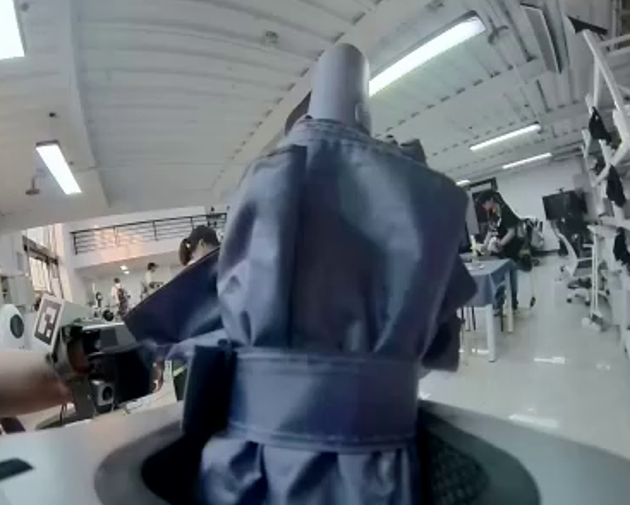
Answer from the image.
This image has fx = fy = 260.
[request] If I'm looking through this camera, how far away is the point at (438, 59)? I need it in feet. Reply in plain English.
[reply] Estimated at 7.2 ft.
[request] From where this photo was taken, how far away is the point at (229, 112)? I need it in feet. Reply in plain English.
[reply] 8.5 ft.
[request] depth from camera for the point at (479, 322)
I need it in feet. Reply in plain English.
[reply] Looks like 9.2 ft.
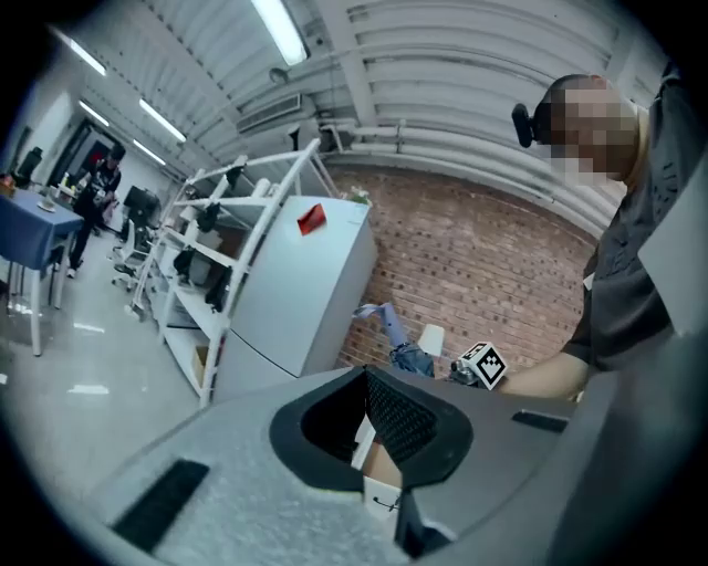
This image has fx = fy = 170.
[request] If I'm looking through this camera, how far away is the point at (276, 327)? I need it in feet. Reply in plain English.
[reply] Estimated at 2.3 ft.
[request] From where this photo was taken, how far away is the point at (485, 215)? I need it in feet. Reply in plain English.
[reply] 3.9 ft.
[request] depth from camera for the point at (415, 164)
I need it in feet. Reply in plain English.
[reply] Looks like 4.6 ft.
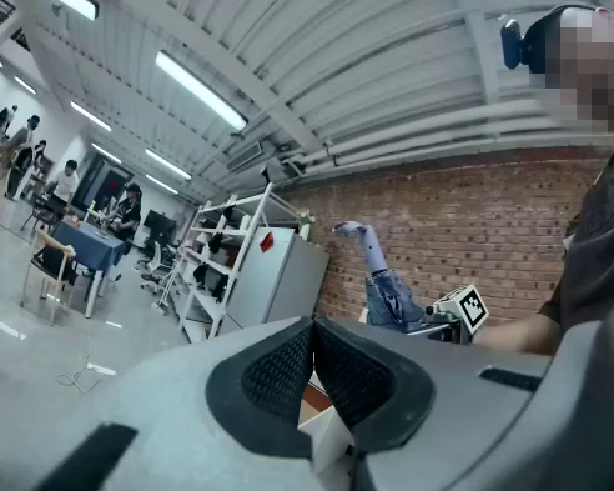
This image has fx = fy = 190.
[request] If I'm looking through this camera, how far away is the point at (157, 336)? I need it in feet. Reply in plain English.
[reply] Estimated at 5.7 ft.
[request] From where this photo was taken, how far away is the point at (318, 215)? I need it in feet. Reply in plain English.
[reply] 7.2 ft.
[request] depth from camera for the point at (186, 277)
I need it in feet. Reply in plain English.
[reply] Looks like 7.8 ft.
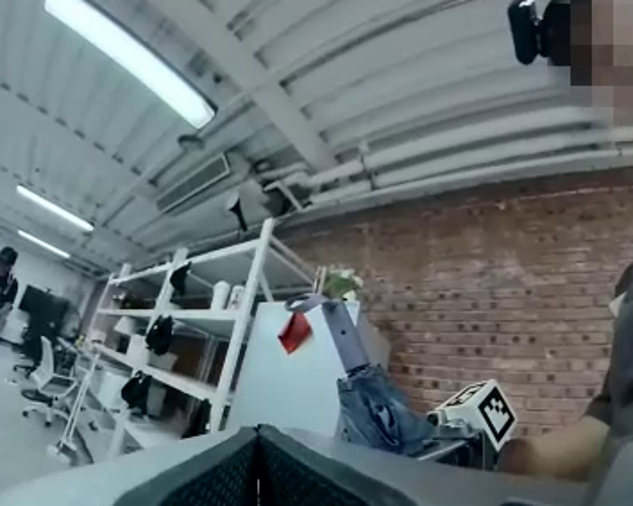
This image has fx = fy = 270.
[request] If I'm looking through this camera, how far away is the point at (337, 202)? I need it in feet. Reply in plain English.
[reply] Estimated at 6.6 ft.
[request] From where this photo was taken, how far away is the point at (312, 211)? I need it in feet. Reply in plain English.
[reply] 7.6 ft.
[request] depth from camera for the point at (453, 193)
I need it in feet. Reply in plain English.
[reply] Looks like 5.9 ft.
